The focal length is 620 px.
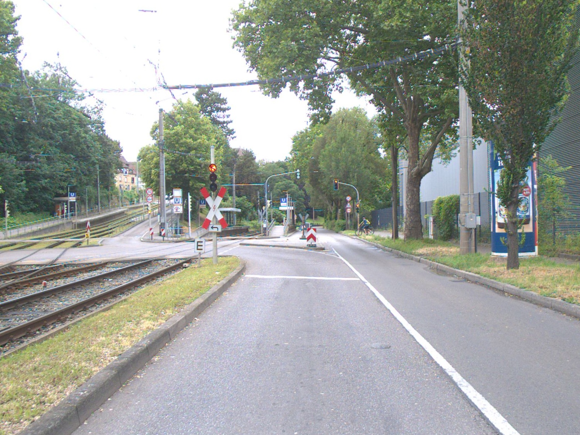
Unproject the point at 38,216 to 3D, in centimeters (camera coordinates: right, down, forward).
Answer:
(-3014, -12, 7616)

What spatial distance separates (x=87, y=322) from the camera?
9.17 m

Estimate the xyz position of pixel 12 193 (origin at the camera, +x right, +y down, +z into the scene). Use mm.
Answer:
(-30397, -2534, 69828)

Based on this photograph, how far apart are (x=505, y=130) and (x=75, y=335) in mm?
11772

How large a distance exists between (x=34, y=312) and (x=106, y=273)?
346 inches

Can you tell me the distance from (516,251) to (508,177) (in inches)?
135

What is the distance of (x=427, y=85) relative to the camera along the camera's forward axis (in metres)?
26.6

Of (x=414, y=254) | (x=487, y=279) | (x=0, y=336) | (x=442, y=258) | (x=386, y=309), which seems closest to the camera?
(x=0, y=336)

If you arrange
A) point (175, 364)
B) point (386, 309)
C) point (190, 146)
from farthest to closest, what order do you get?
point (190, 146) > point (386, 309) > point (175, 364)

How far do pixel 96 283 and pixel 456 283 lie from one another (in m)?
9.50

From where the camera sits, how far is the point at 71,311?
11.0m

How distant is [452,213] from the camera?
38.2 m

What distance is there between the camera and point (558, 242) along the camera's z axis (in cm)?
2220

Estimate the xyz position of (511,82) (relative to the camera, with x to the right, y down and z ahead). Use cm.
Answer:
(533, -309, 1471)

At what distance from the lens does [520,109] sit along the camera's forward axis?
14852 millimetres

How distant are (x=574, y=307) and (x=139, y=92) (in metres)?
17.1

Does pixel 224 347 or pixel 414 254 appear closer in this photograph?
pixel 224 347

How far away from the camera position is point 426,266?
21.9 meters

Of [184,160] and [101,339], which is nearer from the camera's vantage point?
[101,339]

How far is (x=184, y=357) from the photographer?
6744 millimetres

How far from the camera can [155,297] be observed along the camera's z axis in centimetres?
1110

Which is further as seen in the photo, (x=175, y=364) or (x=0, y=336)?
(x=0, y=336)

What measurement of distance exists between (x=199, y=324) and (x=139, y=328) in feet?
3.73
